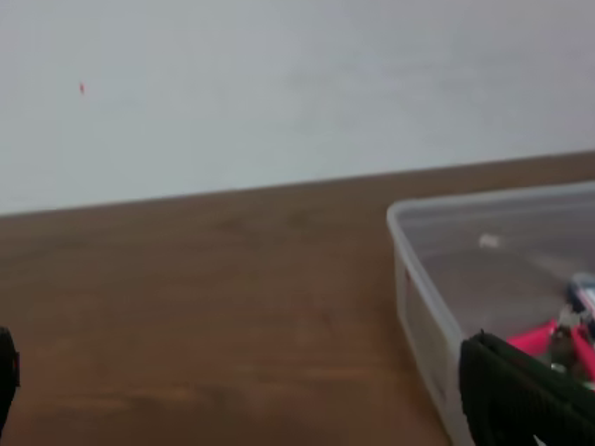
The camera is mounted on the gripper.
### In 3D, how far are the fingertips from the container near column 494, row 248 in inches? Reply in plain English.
It measures 13.2 in.

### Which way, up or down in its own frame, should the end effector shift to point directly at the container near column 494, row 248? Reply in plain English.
It's down.

